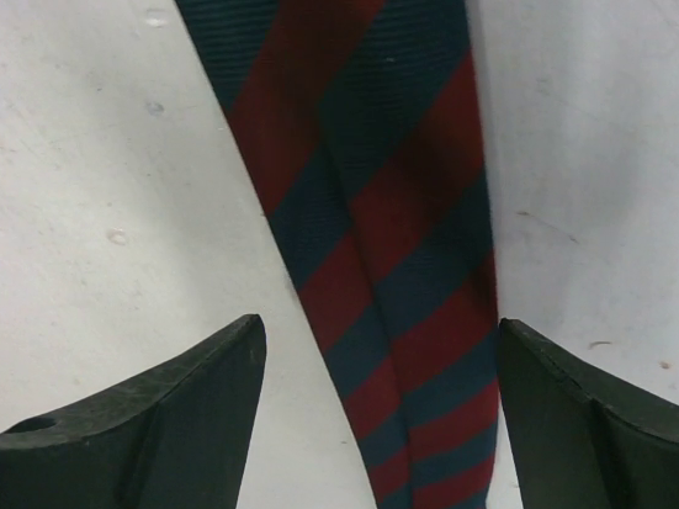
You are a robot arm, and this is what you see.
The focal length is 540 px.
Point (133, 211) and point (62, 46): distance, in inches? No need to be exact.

2 in

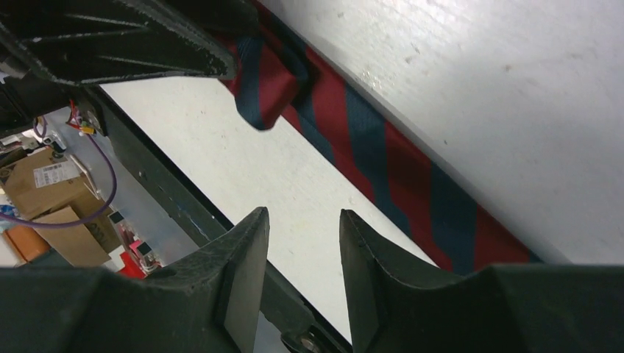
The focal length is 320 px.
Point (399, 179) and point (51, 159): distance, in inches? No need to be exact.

47 in

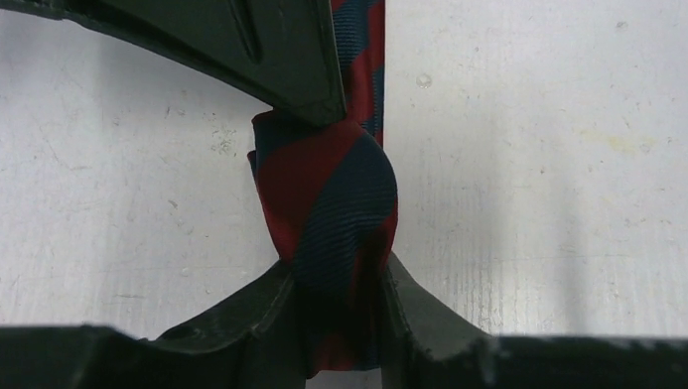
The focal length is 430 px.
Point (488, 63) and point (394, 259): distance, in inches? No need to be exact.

4 in

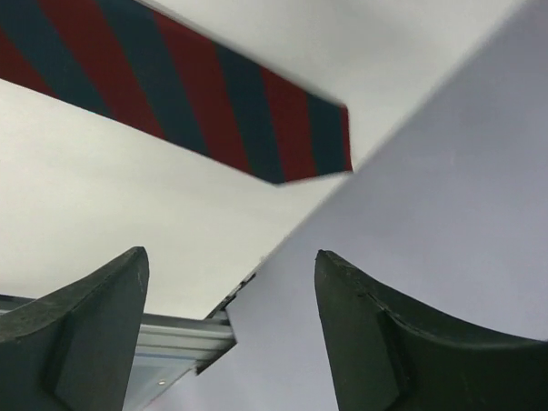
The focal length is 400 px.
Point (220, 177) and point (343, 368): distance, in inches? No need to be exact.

7 in

